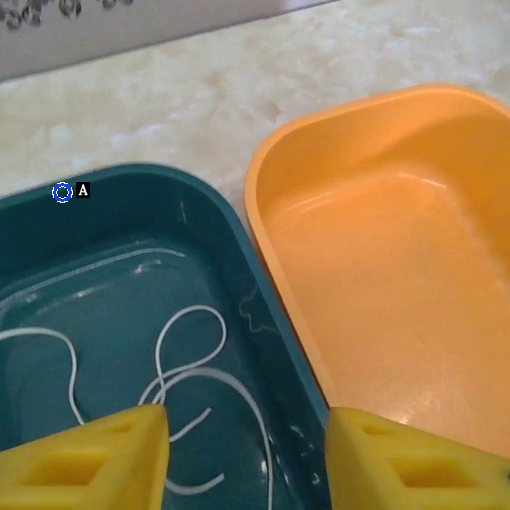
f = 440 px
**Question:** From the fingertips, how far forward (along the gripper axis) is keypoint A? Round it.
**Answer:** 12cm

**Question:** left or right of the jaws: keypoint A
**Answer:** left

